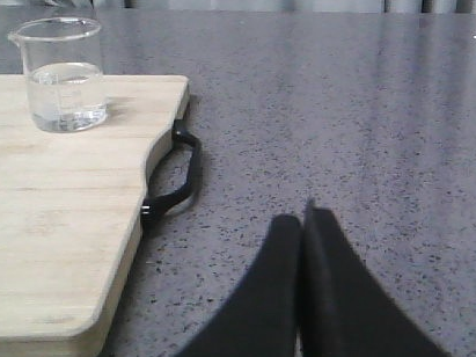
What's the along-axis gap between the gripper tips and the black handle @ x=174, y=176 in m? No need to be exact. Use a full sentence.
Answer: Only counting the approach direction, the black handle @ x=174, y=176 is forward of the fingertip plane by 0.21 meters.
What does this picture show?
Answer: A clear cup sits on a pale board with a curved black piece on its edge, on a grey speckled surface, with dark gripper fingers at the bottom.
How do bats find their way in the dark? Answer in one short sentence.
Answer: Many bats make high-pitched sounds and listen for the echoes.
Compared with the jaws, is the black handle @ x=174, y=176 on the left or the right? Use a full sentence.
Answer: Relative to my fingers, the black handle @ x=174, y=176 is on my left.
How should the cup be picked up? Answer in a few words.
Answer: Gently, keeping it upright.
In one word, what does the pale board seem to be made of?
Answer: Wood
